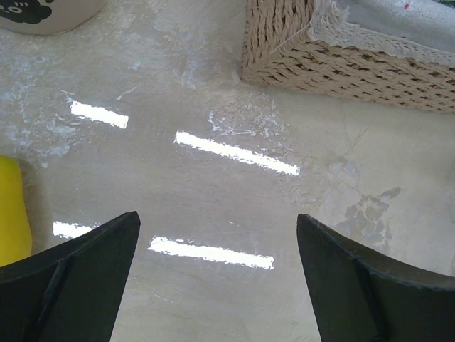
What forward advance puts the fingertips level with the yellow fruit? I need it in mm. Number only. 31
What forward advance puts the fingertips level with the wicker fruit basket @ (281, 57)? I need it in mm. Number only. 135
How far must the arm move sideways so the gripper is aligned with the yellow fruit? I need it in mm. left 159
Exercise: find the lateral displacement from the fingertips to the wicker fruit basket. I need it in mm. right 49
